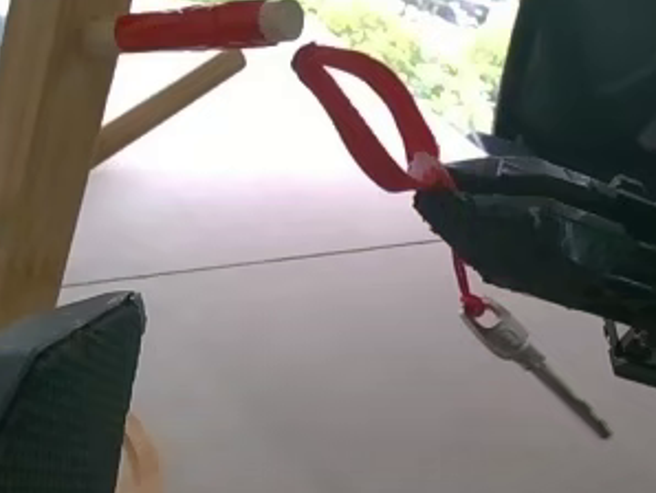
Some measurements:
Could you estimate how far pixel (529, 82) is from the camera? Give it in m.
1.053
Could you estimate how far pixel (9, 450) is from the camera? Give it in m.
0.067
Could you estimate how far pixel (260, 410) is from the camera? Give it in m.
0.404
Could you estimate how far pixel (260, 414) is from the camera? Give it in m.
0.401
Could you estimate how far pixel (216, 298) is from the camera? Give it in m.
0.473
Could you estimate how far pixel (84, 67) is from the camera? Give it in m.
0.214
